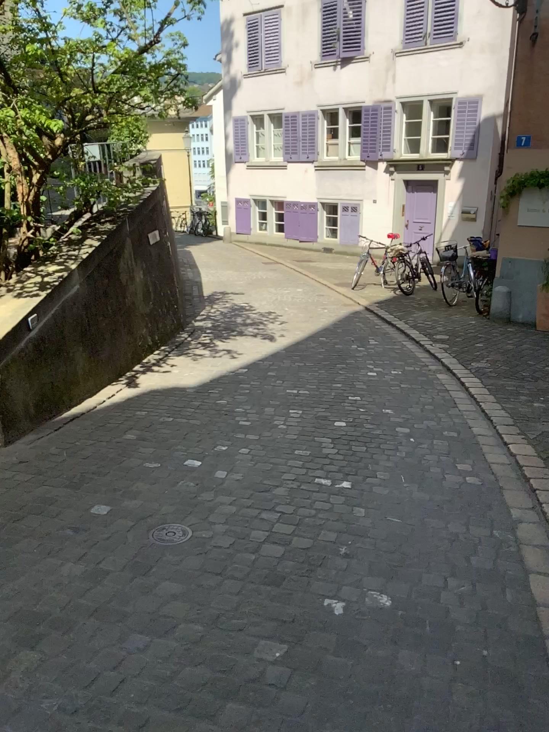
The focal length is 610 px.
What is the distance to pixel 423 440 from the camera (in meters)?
4.13

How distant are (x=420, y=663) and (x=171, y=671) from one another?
2.61 feet

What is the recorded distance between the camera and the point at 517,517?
3041 mm

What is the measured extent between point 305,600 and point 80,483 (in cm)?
149

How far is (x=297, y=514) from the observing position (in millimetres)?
2979

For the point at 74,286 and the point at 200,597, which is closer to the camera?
the point at 200,597

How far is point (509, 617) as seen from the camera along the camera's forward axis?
7.29 ft

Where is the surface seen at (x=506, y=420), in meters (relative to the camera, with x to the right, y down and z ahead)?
(1.74, 0.43, 4.59)

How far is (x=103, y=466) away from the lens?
344cm

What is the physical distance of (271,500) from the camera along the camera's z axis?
312 cm

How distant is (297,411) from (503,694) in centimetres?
290

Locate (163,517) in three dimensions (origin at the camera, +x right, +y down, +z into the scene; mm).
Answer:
(-532, 726, 2867)

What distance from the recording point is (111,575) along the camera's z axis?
2.38 meters

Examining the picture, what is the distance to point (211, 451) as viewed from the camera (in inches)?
148

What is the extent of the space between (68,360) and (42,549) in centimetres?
217

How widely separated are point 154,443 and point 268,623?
1.91 m

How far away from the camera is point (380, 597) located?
2.31 m

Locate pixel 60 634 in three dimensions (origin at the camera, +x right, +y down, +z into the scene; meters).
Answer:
(-0.72, 0.91, 2.03)

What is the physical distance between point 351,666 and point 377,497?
1336 mm
